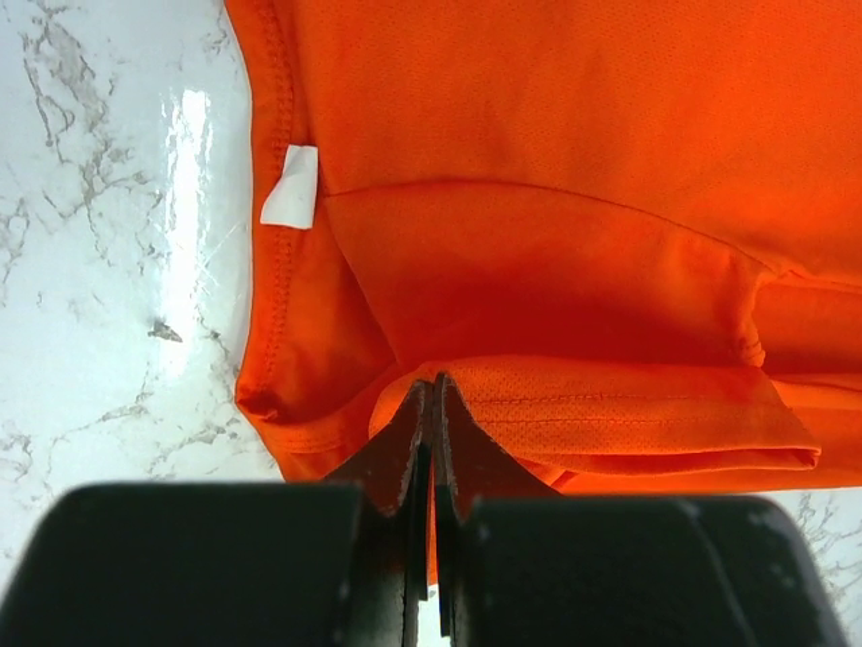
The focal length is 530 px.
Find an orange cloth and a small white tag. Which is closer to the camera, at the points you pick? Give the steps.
Orange cloth: pixel (590, 205), depth ~ 19.2 cm
Small white tag: pixel (288, 208), depth ~ 16.9 cm
Depths: 16.9 < 19.2
Answer: small white tag
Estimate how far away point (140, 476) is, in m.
0.209
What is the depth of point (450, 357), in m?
0.198
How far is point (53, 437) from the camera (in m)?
0.193
